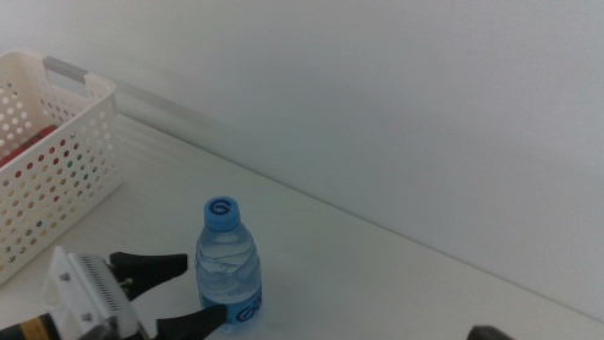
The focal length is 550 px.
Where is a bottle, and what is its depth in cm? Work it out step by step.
Pixel: (228, 264)
Edges: (196, 268), (258, 259)
Span in pixels = √((258 − 196)² + (268 − 259)²) = 63 px
Actual span ≈ 6.0 cm
Distance = focal length × actual span ÷ span in pixels = 550 × 6.0 ÷ 63 = 52.4 cm
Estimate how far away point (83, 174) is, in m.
0.670
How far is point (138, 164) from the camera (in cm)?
78.5
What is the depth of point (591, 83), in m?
0.457
